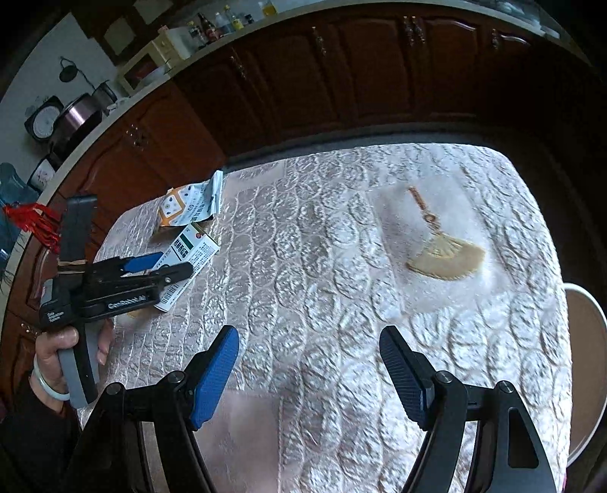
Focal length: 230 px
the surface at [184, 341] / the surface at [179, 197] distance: 0.213m
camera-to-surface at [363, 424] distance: 0.132m
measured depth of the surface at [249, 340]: 0.195m
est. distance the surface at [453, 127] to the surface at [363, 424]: 1.410m
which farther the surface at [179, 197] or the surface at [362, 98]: the surface at [362, 98]
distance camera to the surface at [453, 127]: 0.918m
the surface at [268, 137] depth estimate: 1.177m
